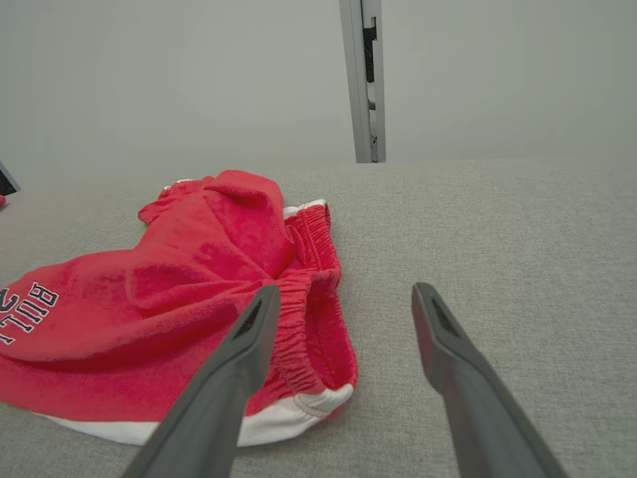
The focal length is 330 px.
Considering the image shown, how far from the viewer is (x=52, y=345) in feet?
0.640

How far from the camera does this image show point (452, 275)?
0.725 ft

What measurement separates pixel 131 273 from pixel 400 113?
0.576m

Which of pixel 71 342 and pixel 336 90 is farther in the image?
pixel 336 90

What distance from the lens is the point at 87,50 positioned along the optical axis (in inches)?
26.22

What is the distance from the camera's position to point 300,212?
0.822 feet

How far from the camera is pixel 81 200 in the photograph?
1.484 feet

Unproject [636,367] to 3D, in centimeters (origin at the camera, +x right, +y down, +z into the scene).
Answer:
(16.3, 6.6, 15.1)

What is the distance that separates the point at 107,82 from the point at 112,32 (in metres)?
0.107

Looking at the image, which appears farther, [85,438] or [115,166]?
[115,166]

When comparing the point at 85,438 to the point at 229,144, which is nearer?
the point at 85,438

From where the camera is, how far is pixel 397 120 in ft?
2.111

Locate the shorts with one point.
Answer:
(183,299)

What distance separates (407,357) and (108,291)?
19.6cm

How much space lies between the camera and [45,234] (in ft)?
1.215

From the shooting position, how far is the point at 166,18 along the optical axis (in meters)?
0.605

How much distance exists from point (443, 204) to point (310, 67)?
44.7cm

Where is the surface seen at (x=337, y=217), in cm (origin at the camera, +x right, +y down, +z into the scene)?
(1.8, -2.0, 30.0)
